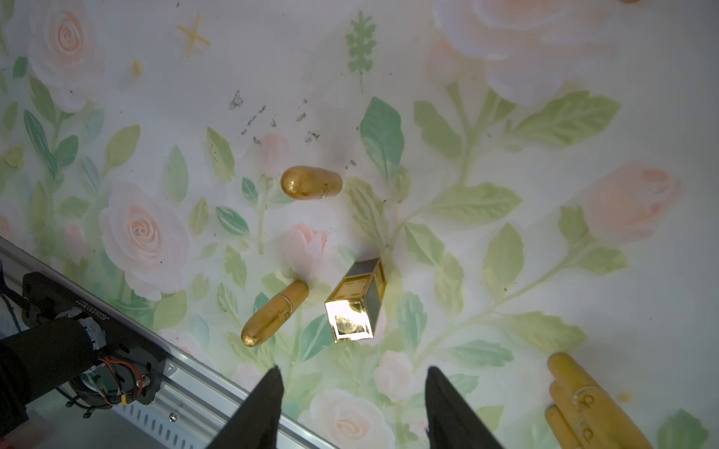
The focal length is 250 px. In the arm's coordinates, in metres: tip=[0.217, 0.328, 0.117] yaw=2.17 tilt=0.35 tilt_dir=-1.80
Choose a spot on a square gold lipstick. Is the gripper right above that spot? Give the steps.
Square gold lipstick: pixel (356, 299)
Where the gripper would land: (373, 320)
Error right in the image ≈ -0.010 m
Error up in the image ≈ 0.009 m
Image right, in the arm's axes = (cos(yaw), sin(yaw)) = (cos(2.17), sin(2.17)) = (-0.564, 0.826)
Image up, in the arm's axes = (-sin(yaw), cos(yaw)) = (-0.826, -0.564)
Move = error right · image right + error up · image up = -0.010 · (-0.564, 0.826) + 0.009 · (-0.826, -0.564) = (-0.002, -0.013) m
Target = tip + move = (0.217, 0.328) + (-0.002, -0.013) = (0.215, 0.315) m
Length of the move = √((-0.002)² + (-0.013)²) = 0.013 m
Lined up (within 0.02 m)? 0.013 < 0.02, so yes
